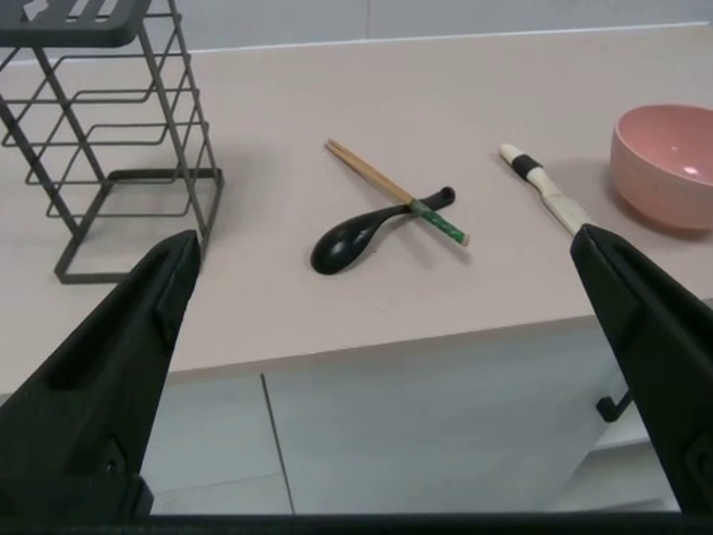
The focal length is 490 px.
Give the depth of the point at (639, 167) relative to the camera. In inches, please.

16.2 in

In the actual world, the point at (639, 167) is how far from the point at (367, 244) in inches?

9.4 in

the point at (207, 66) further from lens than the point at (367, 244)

yep

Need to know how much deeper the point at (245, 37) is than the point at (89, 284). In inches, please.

14.8 in

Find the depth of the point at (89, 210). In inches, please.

17.7 in

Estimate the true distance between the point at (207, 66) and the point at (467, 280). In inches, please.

22.0 in

